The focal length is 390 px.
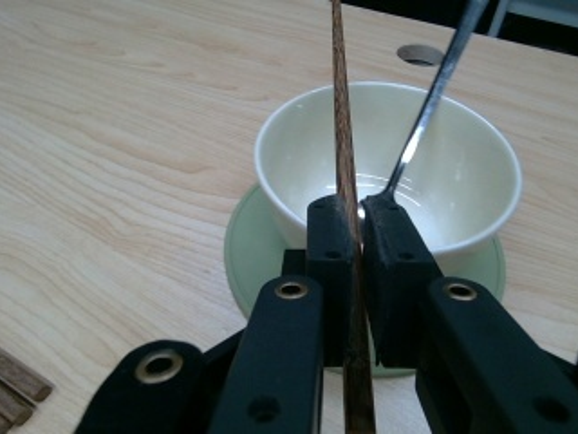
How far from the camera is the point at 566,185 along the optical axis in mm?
258

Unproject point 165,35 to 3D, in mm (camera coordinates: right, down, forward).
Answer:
(-131, -193, 428)

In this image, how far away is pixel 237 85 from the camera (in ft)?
1.17

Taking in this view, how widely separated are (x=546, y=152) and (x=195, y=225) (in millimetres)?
260

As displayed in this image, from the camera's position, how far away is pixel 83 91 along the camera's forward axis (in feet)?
1.16

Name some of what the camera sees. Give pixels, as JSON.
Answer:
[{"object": "chopstick", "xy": [340, 136]}, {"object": "bowl", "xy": [391, 158]}]

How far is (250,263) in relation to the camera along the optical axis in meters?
0.22

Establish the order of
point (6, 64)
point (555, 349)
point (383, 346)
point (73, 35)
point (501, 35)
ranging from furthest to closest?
point (501, 35) → point (73, 35) → point (6, 64) → point (555, 349) → point (383, 346)

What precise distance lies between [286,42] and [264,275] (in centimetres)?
29.4

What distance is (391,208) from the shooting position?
100 mm

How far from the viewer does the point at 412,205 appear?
0.23m

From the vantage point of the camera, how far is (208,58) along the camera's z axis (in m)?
0.39

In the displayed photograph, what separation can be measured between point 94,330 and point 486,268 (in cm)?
20.7

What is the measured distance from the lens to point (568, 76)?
14.12 inches

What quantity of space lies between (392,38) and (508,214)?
334mm

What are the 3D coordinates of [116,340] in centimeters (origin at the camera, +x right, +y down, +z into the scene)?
(-8.3, 6.0, 19.6)

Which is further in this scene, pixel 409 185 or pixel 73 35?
pixel 73 35

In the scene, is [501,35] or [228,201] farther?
[501,35]
